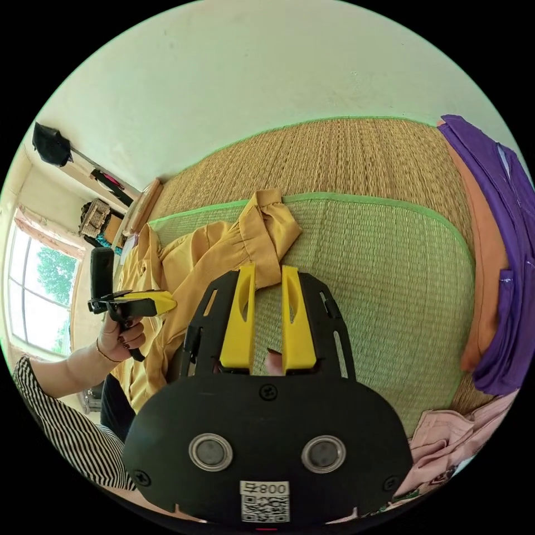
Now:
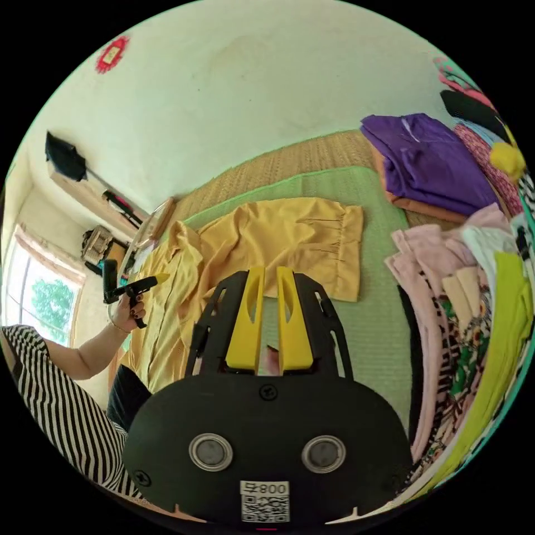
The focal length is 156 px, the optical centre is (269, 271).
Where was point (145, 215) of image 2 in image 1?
[135, 192]
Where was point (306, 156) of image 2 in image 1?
[338, 149]
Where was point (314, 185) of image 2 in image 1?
[344, 233]
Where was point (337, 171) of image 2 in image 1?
[397, 208]
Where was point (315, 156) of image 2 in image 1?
[354, 154]
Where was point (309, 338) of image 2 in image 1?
on the gripper
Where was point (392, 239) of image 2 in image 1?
[421, 415]
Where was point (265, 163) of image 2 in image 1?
[267, 148]
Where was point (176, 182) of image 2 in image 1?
[160, 161]
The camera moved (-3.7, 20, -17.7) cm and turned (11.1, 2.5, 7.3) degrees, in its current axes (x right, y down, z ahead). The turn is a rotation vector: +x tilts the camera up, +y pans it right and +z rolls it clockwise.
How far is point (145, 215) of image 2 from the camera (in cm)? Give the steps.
Same point in image 1: (135, 192)
Lens distortion: too large to triangulate
Depth ≈ 110.8 cm
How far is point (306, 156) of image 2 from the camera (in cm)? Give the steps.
Same point in image 1: (338, 149)
Lens distortion: too large to triangulate
Depth ≈ 44.2 cm
